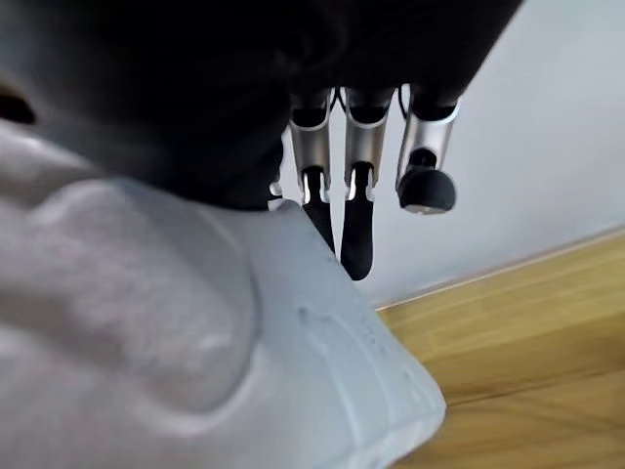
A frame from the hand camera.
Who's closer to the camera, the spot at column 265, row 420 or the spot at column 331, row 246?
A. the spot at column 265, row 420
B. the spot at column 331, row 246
A
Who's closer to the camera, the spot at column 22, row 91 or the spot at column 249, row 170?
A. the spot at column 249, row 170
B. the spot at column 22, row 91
B
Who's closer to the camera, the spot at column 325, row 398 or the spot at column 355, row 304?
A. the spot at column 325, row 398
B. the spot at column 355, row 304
A
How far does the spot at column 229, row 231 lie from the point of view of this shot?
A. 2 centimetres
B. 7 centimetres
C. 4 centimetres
B
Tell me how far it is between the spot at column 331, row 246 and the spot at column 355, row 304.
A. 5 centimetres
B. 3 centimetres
A
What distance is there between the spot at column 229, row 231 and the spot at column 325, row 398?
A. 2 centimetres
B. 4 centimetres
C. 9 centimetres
B
